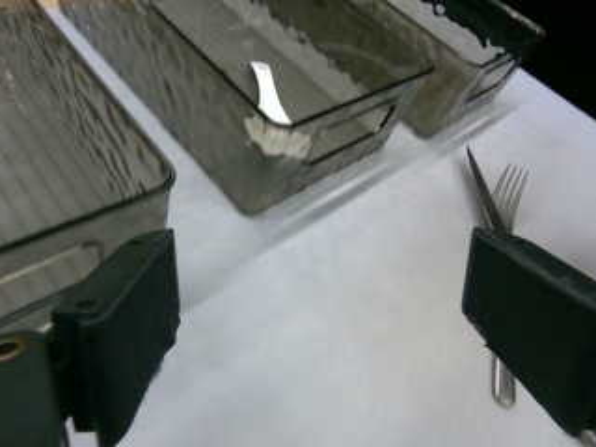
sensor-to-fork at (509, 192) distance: 35.3 cm
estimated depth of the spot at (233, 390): 19.2 cm
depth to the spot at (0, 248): 12.3 cm
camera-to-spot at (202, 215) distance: 24.6 cm
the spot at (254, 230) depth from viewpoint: 25.1 cm
